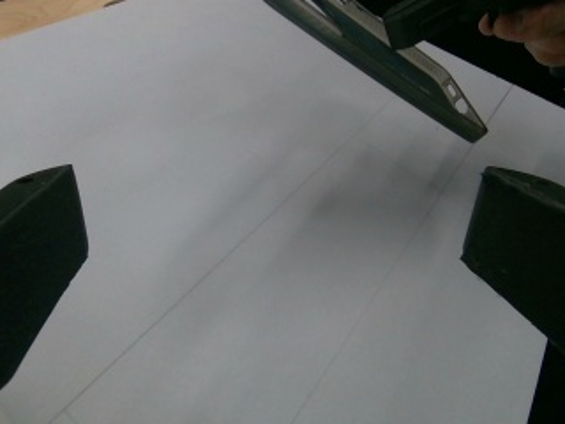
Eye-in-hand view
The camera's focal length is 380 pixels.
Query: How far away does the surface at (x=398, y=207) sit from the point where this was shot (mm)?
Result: 323 mm
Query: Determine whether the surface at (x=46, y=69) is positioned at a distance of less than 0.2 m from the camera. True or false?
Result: false
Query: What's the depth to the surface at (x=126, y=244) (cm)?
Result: 24.2 cm
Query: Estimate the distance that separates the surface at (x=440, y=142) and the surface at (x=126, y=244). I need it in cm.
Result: 31.1 cm
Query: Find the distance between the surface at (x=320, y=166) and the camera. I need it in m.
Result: 0.329 m
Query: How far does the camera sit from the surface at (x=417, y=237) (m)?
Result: 0.309 m
